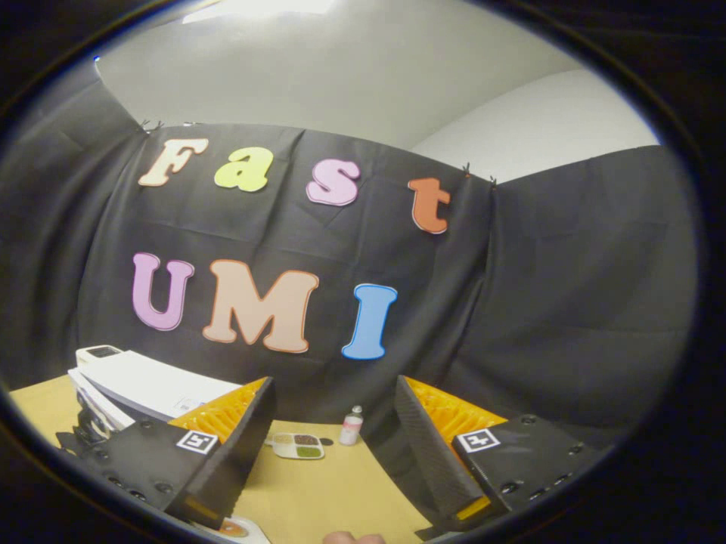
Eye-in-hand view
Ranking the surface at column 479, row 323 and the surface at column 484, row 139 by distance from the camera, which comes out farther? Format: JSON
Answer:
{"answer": "surface at column 484, row 139"}
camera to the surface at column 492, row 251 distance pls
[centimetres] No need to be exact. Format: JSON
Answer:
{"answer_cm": 103}
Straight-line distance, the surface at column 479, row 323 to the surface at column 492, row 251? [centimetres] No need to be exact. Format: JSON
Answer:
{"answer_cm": 38}
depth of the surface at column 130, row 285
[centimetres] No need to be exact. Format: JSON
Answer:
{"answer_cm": 61}
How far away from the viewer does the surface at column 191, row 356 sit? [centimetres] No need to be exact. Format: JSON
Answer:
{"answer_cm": 66}
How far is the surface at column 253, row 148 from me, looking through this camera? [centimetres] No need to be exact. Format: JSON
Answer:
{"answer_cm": 83}
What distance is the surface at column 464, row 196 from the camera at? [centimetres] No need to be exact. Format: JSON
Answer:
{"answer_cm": 108}
